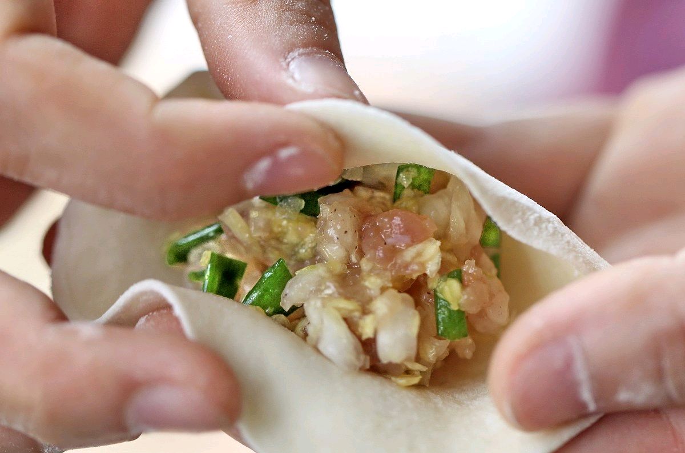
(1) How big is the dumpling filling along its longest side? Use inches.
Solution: 1.6
